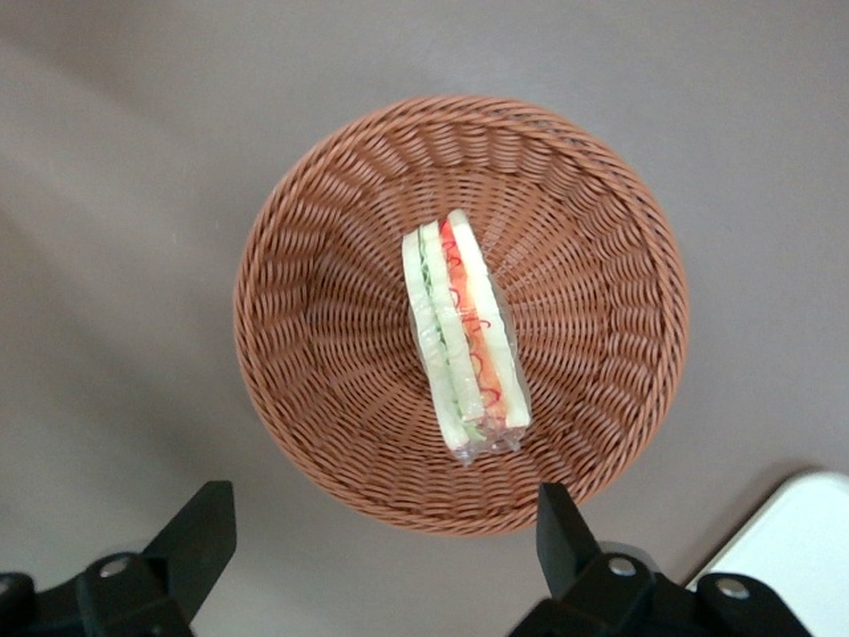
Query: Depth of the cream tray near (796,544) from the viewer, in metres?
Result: The depth is 0.40 metres.
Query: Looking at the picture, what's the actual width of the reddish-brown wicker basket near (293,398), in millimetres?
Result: Probably around 288 millimetres.
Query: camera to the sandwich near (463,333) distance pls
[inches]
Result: I'd estimate 11 inches.
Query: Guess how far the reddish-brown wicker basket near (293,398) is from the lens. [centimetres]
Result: It's 37 centimetres away.
